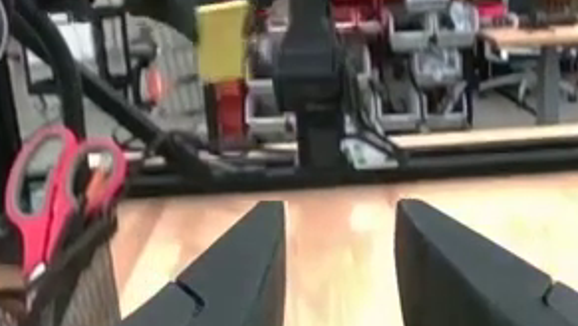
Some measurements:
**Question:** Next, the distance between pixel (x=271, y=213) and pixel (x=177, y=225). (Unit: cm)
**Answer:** The estimated distance from pixel (x=177, y=225) to pixel (x=271, y=213) is 56 cm.

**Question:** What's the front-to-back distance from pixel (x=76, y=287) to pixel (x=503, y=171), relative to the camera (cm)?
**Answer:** With pixel (x=76, y=287) set to zero depth, pixel (x=503, y=171) sits at 32 cm.

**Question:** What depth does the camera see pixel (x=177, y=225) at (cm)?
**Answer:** The distance between the lens and pixel (x=177, y=225) is 64 cm.

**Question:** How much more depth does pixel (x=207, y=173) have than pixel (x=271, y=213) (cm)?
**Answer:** Taking pixel (x=271, y=213) as the reference, pixel (x=207, y=173) is farther away by 61 cm.

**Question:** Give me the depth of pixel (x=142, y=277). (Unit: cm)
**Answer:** Measured from the camera, pixel (x=142, y=277) is 54 cm away.

